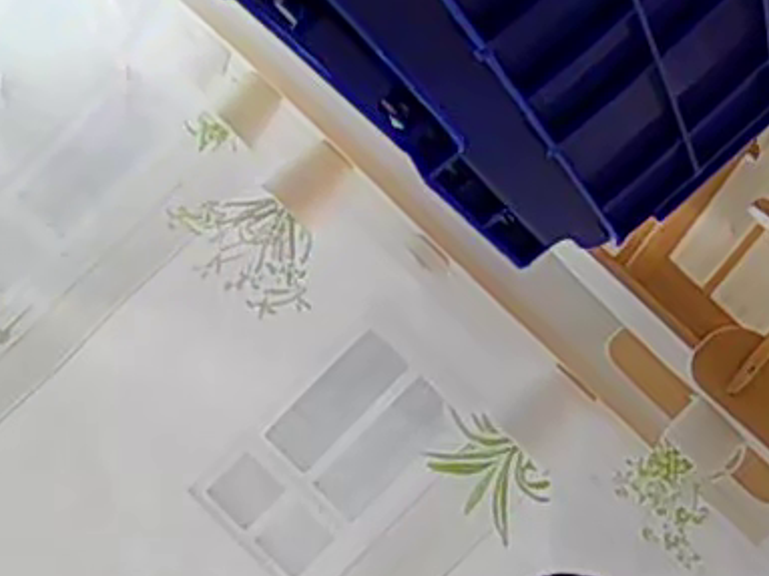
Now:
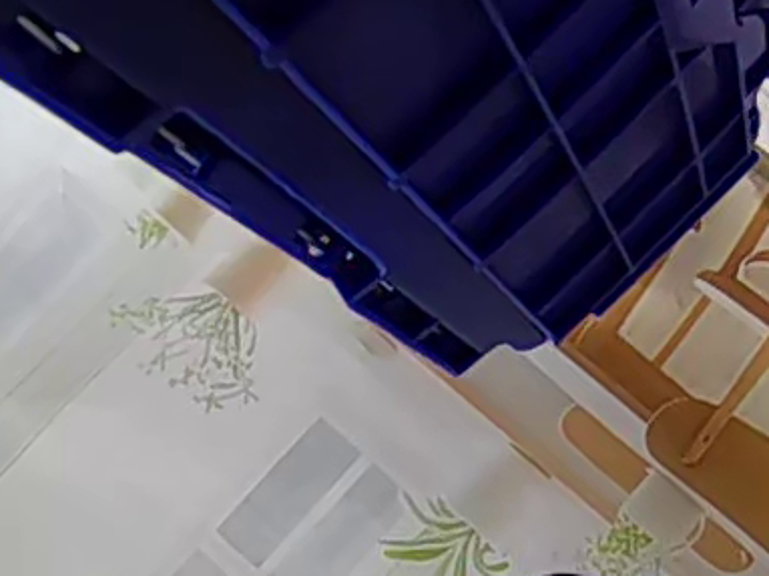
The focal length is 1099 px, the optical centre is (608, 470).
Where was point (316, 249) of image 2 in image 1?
[397, 122]
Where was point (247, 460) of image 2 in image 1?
[298, 367]
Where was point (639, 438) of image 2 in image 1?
[685, 365]
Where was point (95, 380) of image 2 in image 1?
[152, 280]
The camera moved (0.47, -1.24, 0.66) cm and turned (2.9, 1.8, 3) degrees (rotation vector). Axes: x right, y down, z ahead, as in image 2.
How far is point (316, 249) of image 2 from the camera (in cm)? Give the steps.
Match in image 1: (397, 122)
Lens distortion: small
Corrected for the turn = (397, 122) rotated by (-2.9, -1.8, -3) degrees = (348, 192)
Shift in y = 192 − 249 = -57 px
Pixels from centre = 192 − 470 = -278 px
Depth = (focal length × move down − pixels from centre × move ahead) ÷ shift = (1099 × (-1.24) − (-278) × 0.66) ÷ (-57) = (-1362.76 − (-183.48)) ÷ (-57) = -1179.28 ÷ (-57) = 20.7 cm
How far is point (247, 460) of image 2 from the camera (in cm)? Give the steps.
Match in image 1: (298, 367)
Lens distortion: small
Corrected for the turn = (298, 367) rotated by (-2.9, -1.8, -3) degrees = (258, 440)
Shift in y = 440 − 460 = -20 px
Pixels from centre = 440 − 470 = -30 px
Depth = (focal length × move down − pixels from centre × move ahead) ÷ shift = (1099 × (-1.24) − (-30) × 0.66) ÷ (-20) = (-1362.76 − (-19.8)) ÷ (-20) = -1342.96 ÷ (-20) = 67.1 cm
